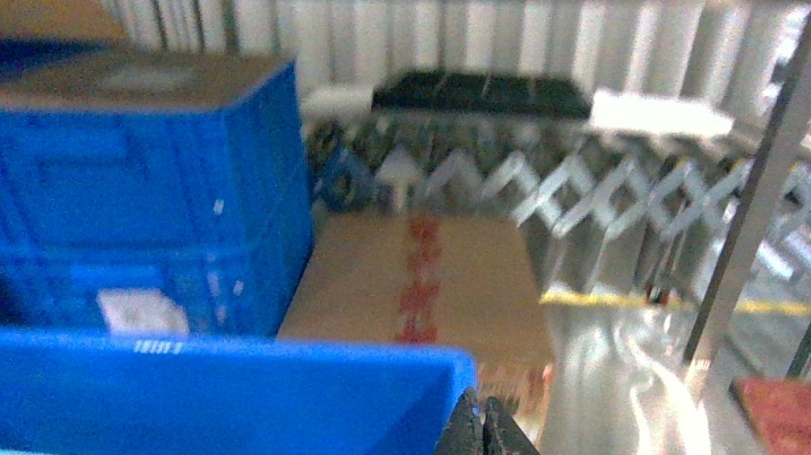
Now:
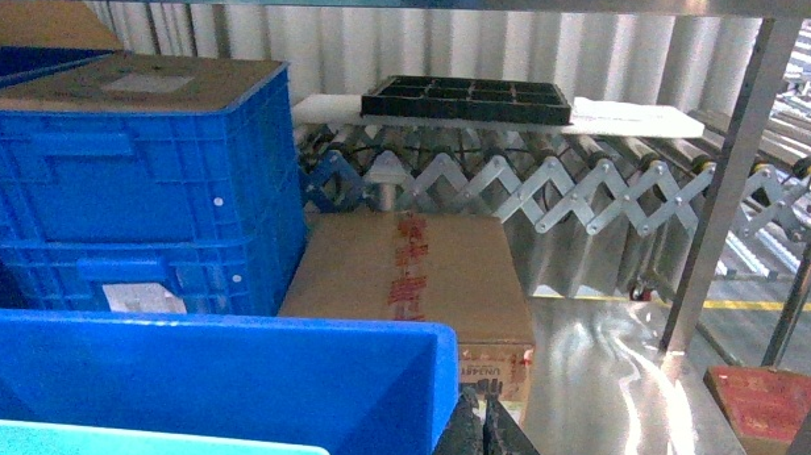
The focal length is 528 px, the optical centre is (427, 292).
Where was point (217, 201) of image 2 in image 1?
[218, 206]
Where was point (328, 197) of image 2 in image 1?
[338, 195]
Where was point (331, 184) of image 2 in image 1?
[340, 181]
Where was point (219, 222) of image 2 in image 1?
[220, 228]
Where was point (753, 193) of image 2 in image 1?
[786, 195]
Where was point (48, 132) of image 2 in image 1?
[36, 131]
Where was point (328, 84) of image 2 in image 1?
[338, 77]
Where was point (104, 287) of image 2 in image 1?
[99, 293]
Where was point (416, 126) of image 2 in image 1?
[430, 121]
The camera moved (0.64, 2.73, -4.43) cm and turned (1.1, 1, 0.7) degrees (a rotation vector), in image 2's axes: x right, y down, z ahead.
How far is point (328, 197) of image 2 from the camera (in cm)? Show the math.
Match in image 1: (338, 195)
Lens distortion: small
Corrected for the turn = (338, 195) rotated by (-1.1, -1, -0.7) degrees = (328, 206)
Shift in y = 206 - 197 = 9 px, too small to triangulate
Depth by eye ≈ 111.7 cm
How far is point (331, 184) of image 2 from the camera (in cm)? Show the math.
Match in image 1: (340, 181)
Lens distortion: small
Corrected for the turn = (340, 181) rotated by (-1.1, -1, -0.7) degrees = (330, 192)
Shift in y = 192 - 184 = 8 px, too small to triangulate
Depth by eye ≈ 113.1 cm
